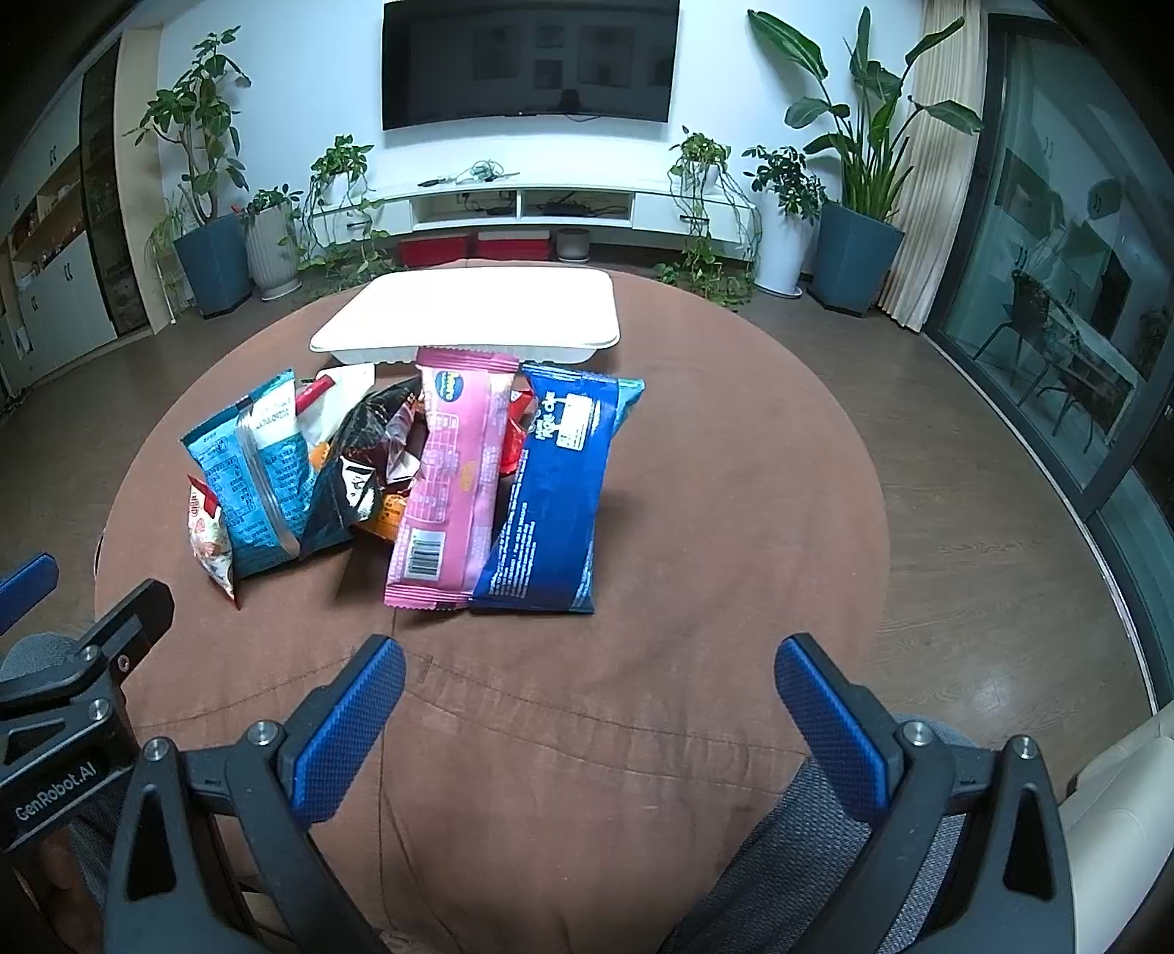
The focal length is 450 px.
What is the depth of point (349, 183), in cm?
136.4
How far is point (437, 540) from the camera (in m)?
0.176
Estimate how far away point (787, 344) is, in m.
1.423
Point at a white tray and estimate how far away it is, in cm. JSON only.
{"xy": [470, 311], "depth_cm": 37.0}
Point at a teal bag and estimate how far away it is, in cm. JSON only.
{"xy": [257, 469], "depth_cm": 17.9}
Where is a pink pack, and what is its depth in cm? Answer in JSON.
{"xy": [452, 483], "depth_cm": 17.5}
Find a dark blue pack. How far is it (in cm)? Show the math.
Location: (558, 498)
Endpoints: (531, 612), (584, 371)
Span in the image = sqrt((584 - 531)^2 + (612 - 371)^2) = 247 px
Actual span ≈ 10.6 cm
Depth = focal length * actual span / span in the image = 450 * 10.6 / 247 = 19.3 cm
